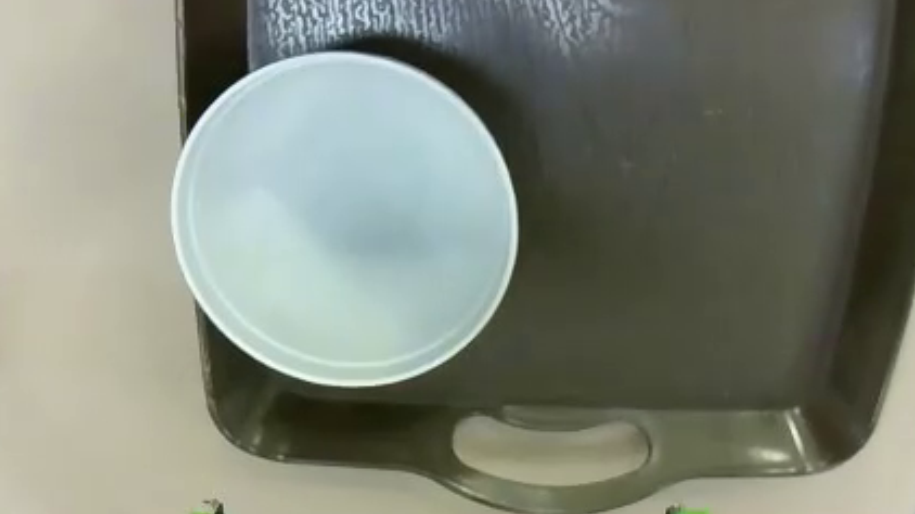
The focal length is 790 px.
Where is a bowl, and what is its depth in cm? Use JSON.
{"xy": [345, 220], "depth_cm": 29.8}
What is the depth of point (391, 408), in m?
0.340
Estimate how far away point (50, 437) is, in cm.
36.0
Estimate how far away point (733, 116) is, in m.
0.285
